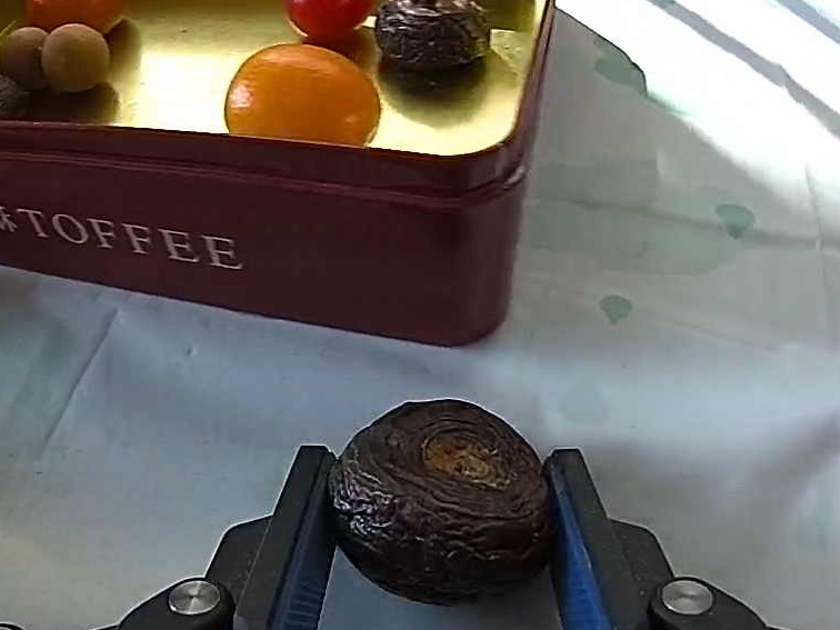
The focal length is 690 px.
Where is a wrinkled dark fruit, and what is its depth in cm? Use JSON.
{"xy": [439, 501], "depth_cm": 10.2}
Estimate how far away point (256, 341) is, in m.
0.149
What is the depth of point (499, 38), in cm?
22.9
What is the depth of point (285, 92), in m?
0.161
